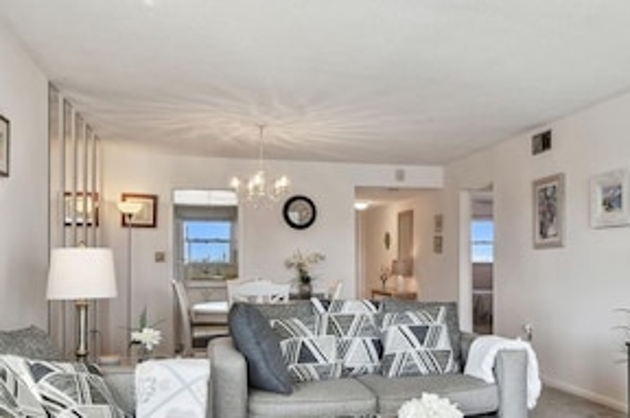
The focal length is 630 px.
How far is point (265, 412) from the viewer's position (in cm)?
306

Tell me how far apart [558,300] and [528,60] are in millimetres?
2291

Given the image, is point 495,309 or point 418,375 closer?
point 418,375

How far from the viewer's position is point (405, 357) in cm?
363

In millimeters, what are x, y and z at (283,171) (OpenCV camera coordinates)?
(-355, -425, 7667)

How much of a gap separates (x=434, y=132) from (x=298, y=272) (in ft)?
8.18

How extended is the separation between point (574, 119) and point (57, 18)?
152 inches

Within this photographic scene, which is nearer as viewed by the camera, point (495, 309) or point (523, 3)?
point (523, 3)

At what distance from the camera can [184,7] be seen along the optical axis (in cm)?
324

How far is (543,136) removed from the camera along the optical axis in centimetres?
557

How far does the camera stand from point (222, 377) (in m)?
3.05

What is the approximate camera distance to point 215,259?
7504mm

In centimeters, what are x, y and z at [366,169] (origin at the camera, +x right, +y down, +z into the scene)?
(67, -47, 788)

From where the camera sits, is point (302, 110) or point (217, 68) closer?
point (217, 68)

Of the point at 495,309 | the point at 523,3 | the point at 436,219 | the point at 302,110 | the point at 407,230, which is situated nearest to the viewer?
the point at 523,3

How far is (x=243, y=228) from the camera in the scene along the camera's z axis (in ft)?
24.8

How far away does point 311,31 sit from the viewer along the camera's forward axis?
3.51m

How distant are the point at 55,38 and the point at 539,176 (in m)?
4.03

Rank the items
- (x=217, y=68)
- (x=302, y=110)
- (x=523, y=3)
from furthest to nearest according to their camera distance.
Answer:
(x=302, y=110), (x=217, y=68), (x=523, y=3)

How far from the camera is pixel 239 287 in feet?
19.3

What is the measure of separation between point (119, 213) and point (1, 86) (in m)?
3.80

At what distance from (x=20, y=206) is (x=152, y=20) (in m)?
1.35

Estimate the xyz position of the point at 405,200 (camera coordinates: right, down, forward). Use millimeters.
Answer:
(1470, -115, 9914)
